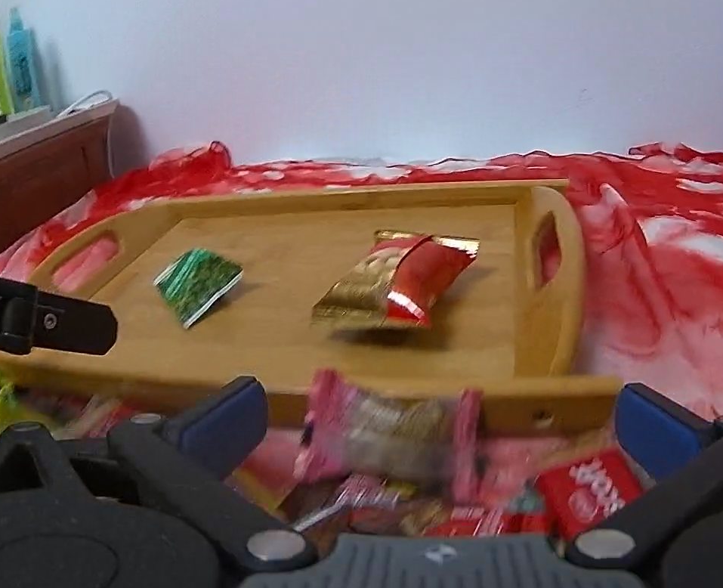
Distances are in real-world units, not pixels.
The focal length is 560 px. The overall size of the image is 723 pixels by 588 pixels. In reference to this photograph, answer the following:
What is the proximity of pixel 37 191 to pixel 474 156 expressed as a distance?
582mm

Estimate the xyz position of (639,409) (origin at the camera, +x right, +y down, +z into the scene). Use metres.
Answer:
(0.059, 0.026, 0.109)

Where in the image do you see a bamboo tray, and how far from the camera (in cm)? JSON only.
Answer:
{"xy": [313, 201], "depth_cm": 45.6}

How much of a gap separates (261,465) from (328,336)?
8.5cm

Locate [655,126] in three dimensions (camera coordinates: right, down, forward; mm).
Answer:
(361, -205, 608)

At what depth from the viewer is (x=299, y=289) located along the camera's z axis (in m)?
0.346

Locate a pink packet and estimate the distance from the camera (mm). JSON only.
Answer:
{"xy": [386, 436], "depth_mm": 202}

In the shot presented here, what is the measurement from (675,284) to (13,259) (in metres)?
0.627

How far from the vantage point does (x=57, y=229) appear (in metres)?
0.624

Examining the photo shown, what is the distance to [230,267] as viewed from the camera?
0.340 metres

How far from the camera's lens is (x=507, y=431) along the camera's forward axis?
216mm

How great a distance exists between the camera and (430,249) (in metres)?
0.293

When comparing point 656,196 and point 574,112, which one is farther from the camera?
point 574,112

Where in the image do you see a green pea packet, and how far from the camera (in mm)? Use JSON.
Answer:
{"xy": [199, 283], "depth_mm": 331}

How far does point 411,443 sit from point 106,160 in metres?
0.748

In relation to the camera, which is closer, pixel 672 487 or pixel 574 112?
pixel 672 487

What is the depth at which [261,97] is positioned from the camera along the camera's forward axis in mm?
748

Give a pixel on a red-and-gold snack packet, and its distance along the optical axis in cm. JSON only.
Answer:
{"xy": [401, 280], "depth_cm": 26.7}

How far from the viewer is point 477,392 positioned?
0.683 ft

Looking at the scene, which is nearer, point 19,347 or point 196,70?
point 19,347

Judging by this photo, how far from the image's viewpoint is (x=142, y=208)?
46.8cm
